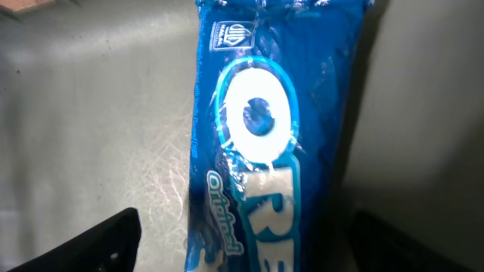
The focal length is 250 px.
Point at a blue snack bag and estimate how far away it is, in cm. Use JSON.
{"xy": [276, 52], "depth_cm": 7.1}
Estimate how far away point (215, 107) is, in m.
0.076
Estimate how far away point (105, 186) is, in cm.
12.3
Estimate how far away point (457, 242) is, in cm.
8.5
